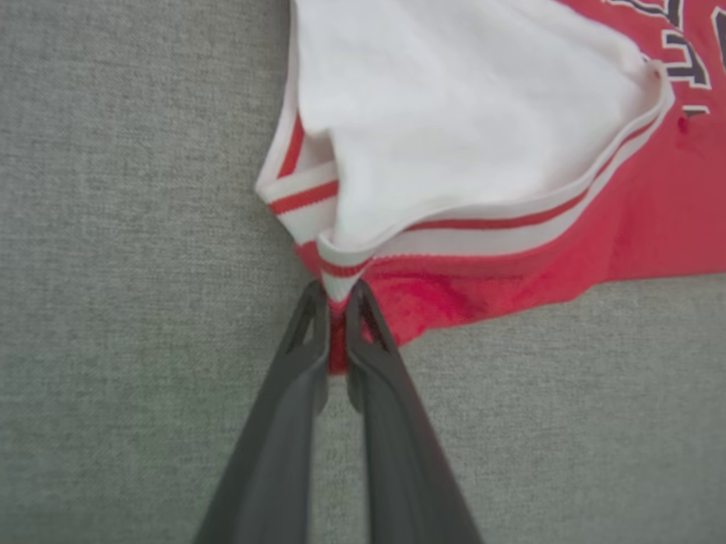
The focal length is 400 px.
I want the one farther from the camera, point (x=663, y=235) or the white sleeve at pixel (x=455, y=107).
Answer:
point (x=663, y=235)
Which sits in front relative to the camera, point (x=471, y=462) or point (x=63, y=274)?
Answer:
point (x=63, y=274)
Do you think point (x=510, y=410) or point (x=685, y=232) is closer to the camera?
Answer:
point (x=510, y=410)
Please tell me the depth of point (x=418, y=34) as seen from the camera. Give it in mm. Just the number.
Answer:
122
